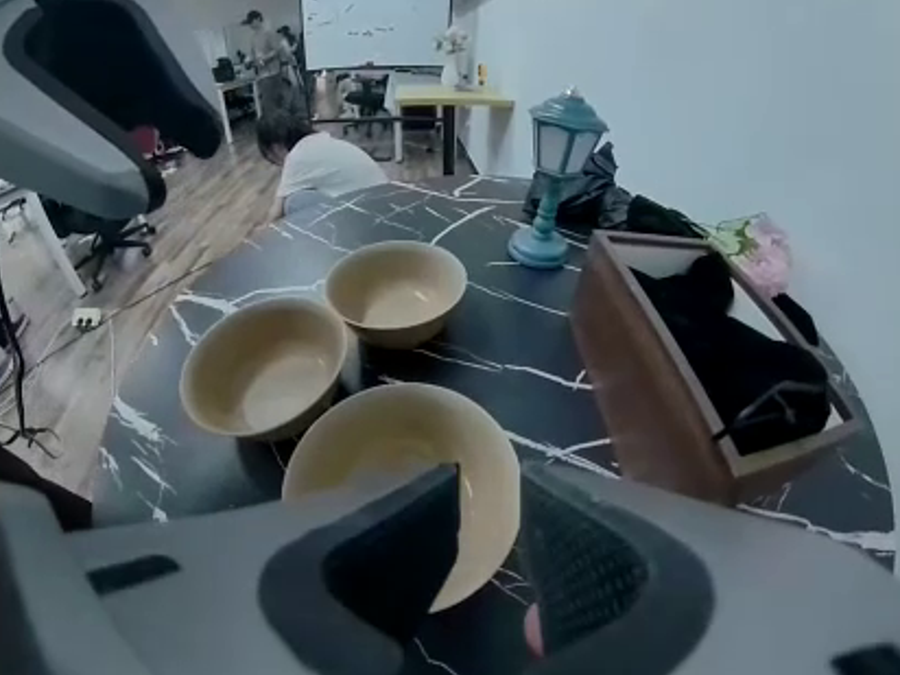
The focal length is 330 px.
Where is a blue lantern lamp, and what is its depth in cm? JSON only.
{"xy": [571, 129], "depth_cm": 27.5}
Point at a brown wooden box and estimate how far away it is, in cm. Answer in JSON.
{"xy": [654, 405], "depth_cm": 17.1}
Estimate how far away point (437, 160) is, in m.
2.755
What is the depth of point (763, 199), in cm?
41.3
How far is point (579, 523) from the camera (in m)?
0.074
